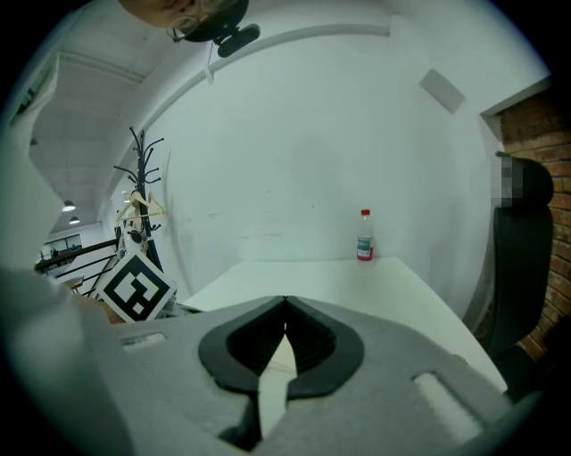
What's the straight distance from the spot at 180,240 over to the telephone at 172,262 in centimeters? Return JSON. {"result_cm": null}
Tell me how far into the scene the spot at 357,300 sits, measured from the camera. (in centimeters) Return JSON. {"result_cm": 33}
